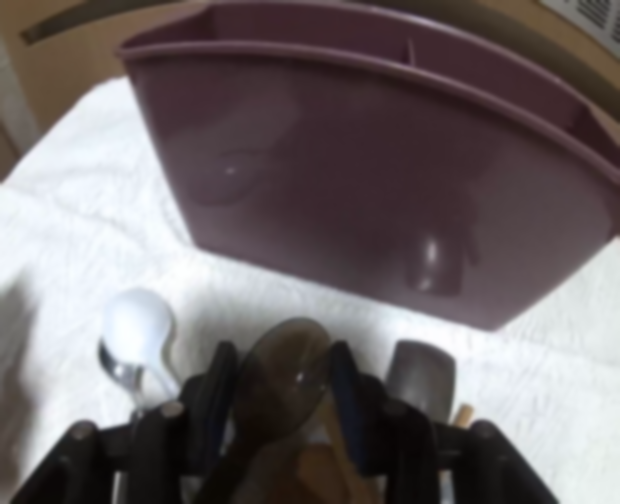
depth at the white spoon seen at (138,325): 12 cm.
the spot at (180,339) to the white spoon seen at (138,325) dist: 2 cm.
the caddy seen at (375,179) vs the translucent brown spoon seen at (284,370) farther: The translucent brown spoon.
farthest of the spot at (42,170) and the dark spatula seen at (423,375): The spot at (42,170).
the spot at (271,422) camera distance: 10 cm.
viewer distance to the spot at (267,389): 11 cm.
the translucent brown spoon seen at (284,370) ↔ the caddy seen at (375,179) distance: 7 cm.
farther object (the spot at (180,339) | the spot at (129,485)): The spot at (180,339).
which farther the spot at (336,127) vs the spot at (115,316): The spot at (115,316).
